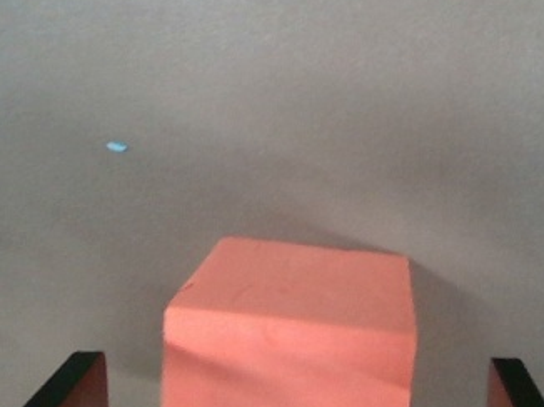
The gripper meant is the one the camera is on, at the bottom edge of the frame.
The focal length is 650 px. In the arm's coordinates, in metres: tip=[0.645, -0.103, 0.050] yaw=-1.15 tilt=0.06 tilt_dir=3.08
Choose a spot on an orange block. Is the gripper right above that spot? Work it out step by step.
Orange block: at (286, 406)
Spot straight below the gripper: (298, 390)
Error right in the picture ≈ -0.003 m
Error up in the picture ≈ -0.002 m
Picture right, in the arm's axes = (cos(yaw), sin(yaw)) = (cos(-1.15), sin(-1.15)) = (0.408, -0.913)
Picture up, in the arm's axes = (-sin(yaw), cos(yaw)) = (0.913, 0.408)
Move = error right * picture right + error up * picture up = -0.003 * (0.408, -0.913) + (-0.002) * (0.913, 0.408) = (-0.003, 0.002) m
Goal = tip + move = (0.645, -0.103) + (-0.003, 0.002) = (0.642, -0.101) m
Length of the move = sqrt((-0.003)^2 + 0.002^2) = 0.004 m
Lined up (within 0.02 m)? 0.004 < 0.02, so yes
